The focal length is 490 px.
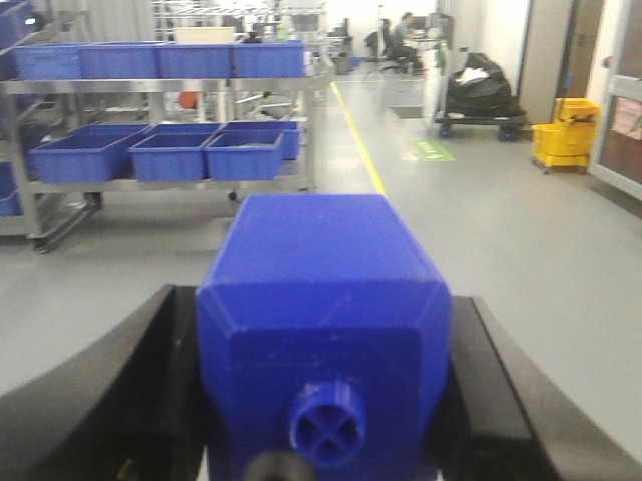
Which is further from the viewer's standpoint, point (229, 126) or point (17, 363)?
point (229, 126)

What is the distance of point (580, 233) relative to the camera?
273.3 centimetres

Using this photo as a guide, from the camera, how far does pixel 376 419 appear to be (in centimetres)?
8.3

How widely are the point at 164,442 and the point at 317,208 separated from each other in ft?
0.194

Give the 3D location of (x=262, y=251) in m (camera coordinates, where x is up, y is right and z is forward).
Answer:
(-0.006, -0.009, 0.094)

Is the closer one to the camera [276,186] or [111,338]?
[111,338]

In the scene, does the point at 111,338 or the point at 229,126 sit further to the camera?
the point at 229,126

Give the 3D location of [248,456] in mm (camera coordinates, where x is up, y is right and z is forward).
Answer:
(-40, -11, 84)

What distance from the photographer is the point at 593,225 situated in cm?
281.6

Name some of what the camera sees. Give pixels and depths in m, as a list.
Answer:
- squatter blue block (321, 252): 0.093 m
- small round cross-marked stud (328, 432): 0.078 m

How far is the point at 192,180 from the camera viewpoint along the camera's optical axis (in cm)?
242.9

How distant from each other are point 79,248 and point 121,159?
54.7 cm

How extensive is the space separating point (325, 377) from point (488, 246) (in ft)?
8.858

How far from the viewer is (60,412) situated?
65mm

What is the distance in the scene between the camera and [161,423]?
7.8cm

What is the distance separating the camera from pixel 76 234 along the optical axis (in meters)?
2.871

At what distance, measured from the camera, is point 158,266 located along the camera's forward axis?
247.8cm

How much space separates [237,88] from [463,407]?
2.365 m
